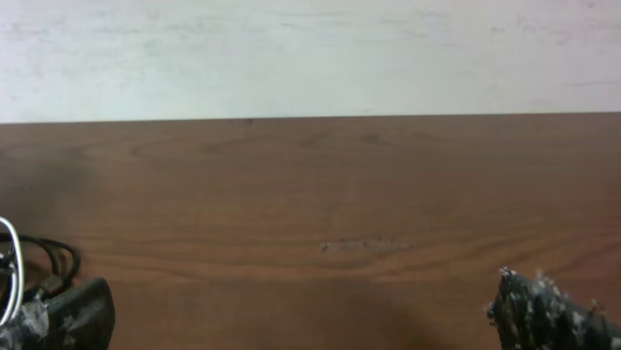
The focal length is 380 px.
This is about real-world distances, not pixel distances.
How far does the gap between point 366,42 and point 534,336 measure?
53.3 centimetres

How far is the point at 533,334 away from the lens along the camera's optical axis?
3.23 inches

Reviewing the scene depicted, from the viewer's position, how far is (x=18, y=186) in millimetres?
448

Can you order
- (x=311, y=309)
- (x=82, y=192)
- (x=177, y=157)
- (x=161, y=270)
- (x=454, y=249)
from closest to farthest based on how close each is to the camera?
(x=311, y=309) < (x=161, y=270) < (x=454, y=249) < (x=82, y=192) < (x=177, y=157)

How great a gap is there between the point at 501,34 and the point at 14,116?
0.773 metres

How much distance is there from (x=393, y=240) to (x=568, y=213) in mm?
194

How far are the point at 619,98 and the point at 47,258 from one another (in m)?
0.810

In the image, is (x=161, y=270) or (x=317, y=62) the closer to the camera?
(x=161, y=270)

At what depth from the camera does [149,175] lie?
18.47 inches

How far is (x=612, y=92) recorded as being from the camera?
613 mm

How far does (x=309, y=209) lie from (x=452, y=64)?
0.344m

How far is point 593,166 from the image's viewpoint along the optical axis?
487 mm

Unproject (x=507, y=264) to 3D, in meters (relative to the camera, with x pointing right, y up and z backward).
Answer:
(0.173, -0.079, -0.340)

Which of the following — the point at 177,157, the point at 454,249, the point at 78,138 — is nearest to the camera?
the point at 454,249

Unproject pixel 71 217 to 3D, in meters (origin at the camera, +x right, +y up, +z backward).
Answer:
(-0.257, -0.046, -0.396)

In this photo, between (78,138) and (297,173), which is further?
(78,138)

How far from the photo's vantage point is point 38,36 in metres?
0.543

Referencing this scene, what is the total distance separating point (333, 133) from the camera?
570 mm

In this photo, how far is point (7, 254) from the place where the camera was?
344 mm

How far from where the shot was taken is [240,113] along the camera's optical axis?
613 millimetres

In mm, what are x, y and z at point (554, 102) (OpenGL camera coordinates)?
(388, 115, -619)

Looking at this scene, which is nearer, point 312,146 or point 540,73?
point 312,146

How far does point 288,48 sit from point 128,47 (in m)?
0.237
